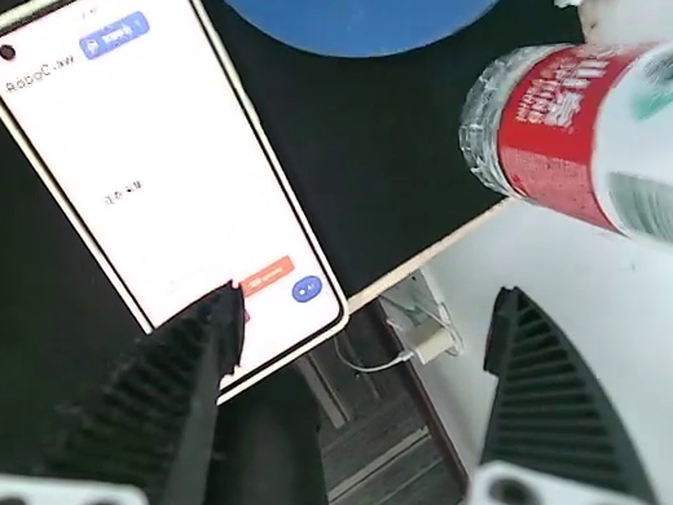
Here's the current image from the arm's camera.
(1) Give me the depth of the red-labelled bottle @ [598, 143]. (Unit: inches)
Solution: ~7.2 inches
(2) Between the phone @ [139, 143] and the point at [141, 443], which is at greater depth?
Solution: the phone @ [139, 143]
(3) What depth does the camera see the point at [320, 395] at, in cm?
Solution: ~121.5 centimeters
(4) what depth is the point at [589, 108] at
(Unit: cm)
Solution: ~18.9 centimeters
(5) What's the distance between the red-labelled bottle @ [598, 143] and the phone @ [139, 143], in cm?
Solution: ~15.2 centimeters
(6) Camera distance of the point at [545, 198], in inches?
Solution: ~8.8 inches
